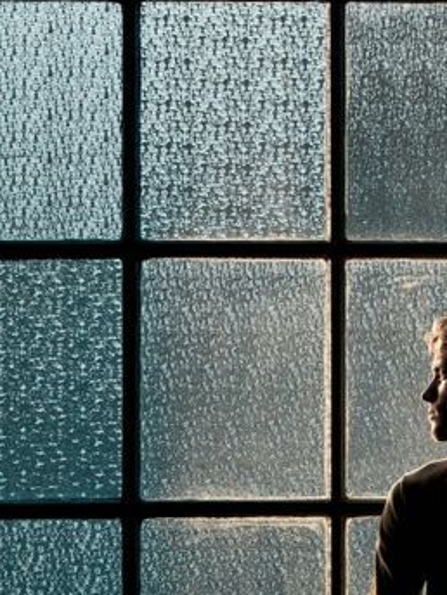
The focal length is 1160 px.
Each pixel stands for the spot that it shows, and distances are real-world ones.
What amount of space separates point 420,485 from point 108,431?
0.57 m

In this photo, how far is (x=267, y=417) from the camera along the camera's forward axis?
2.06 m

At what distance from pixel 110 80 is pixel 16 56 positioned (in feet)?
0.56

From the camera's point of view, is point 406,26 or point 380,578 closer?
point 380,578

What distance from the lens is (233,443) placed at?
2050 mm

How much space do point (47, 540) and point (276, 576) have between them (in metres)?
0.41

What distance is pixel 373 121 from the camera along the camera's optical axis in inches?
82.0

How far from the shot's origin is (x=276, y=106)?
2.06 metres

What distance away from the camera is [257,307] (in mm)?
2066

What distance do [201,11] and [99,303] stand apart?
548mm

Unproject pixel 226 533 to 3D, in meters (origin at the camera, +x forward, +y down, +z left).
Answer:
(2.05, 0.42, 0.00)

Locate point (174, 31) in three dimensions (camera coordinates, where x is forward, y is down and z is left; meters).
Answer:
(2.05, -0.47, 0.09)

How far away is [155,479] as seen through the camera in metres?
2.03

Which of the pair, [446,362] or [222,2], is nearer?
[446,362]

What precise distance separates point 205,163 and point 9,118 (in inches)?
13.9

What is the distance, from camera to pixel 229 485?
205 cm

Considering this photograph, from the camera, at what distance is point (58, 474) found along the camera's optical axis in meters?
2.03

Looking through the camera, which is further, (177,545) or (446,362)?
(177,545)

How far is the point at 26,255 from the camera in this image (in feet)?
6.63

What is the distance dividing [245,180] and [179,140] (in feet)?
0.45

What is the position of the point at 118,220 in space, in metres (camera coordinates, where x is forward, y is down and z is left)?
(2.03, -0.14, 0.18)
